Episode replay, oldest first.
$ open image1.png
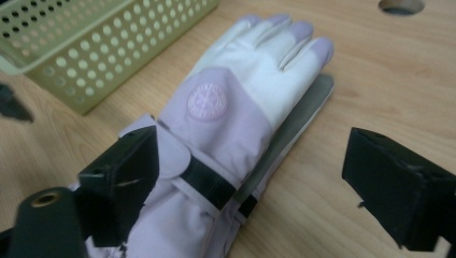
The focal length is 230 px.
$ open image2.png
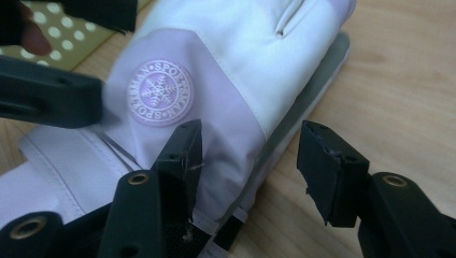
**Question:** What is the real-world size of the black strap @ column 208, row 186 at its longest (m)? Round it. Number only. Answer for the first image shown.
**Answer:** 0.03

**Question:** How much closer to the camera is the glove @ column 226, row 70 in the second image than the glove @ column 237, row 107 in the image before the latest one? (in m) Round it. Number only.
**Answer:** 0.07

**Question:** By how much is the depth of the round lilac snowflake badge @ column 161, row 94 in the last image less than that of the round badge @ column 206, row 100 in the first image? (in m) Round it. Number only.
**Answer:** 0.08

